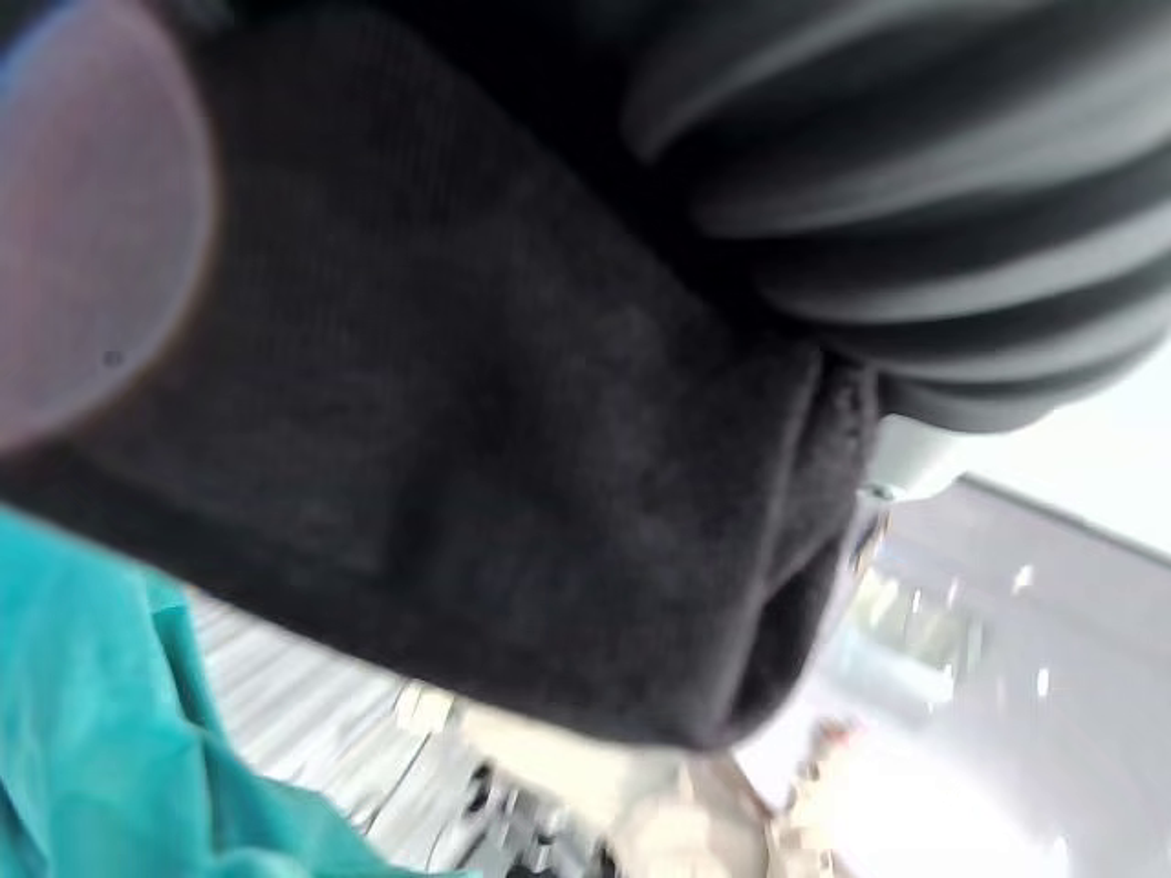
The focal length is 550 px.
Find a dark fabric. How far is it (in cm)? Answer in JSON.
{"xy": [445, 430], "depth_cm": 6.9}
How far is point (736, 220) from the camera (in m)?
0.062
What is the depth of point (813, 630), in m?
0.081
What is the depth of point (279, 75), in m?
0.062
